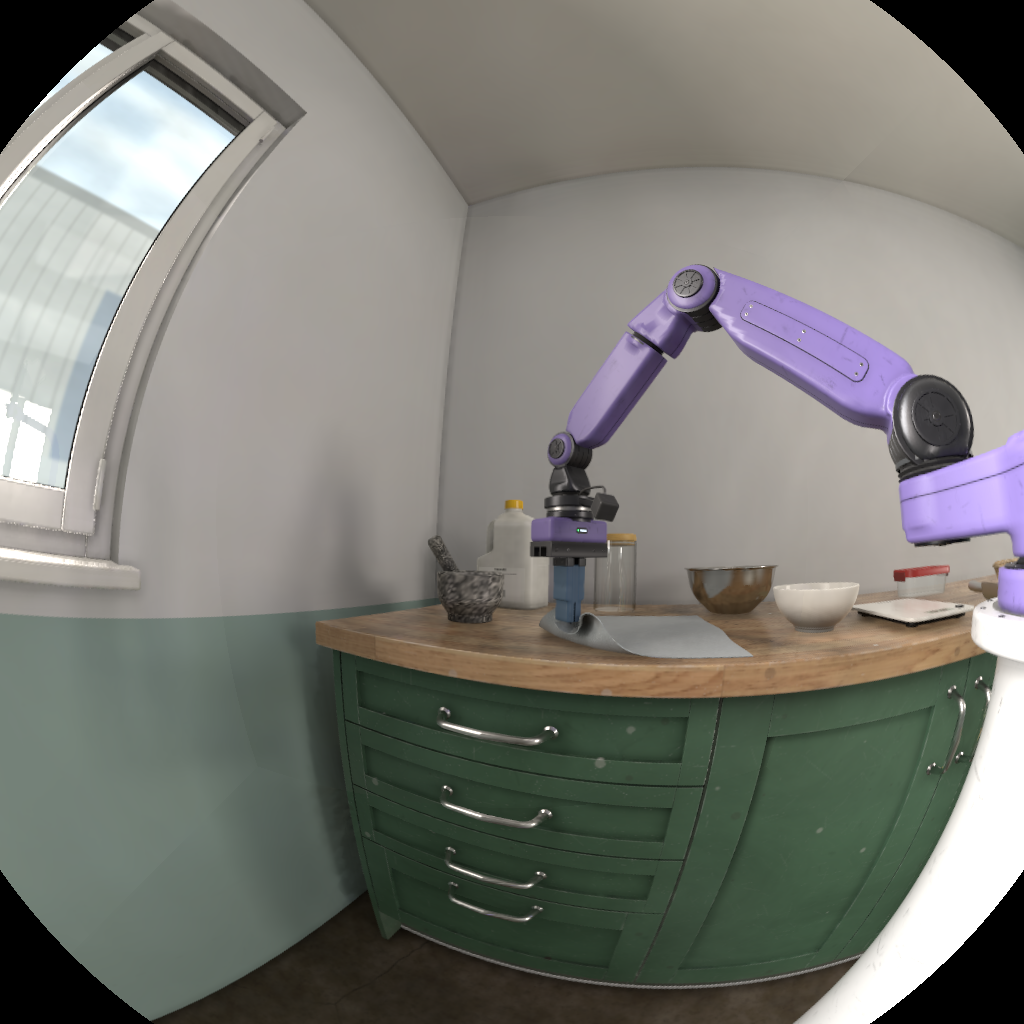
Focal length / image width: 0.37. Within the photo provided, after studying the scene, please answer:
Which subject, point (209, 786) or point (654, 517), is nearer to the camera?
point (209, 786)

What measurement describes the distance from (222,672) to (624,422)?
1.140m

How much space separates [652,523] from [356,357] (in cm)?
89.4

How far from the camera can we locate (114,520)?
0.366 metres

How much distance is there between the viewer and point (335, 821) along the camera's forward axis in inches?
25.18

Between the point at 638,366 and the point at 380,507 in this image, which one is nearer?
the point at 638,366

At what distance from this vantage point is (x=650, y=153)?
1016 millimetres

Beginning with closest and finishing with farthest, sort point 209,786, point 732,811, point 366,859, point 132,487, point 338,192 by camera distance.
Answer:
point 732,811, point 132,487, point 209,786, point 366,859, point 338,192

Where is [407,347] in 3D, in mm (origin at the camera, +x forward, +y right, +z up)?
(1054, -322, 506)

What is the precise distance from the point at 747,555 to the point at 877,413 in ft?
2.527

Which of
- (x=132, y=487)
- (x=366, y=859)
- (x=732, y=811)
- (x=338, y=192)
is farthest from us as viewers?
(x=338, y=192)

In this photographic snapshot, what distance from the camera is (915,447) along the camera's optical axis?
16.3 centimetres

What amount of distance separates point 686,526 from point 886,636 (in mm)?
649

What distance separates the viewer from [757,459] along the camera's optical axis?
2.901ft

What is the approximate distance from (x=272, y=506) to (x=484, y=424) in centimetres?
73.3

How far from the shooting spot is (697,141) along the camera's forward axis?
2.908 ft

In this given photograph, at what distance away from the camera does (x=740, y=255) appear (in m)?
0.942

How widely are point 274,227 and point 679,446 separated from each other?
116.4cm

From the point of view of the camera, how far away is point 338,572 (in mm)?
797

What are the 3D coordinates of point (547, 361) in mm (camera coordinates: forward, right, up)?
(1149, 115, 487)

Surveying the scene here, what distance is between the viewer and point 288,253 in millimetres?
595

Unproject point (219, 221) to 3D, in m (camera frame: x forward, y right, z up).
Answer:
(0.429, -0.590, 0.586)
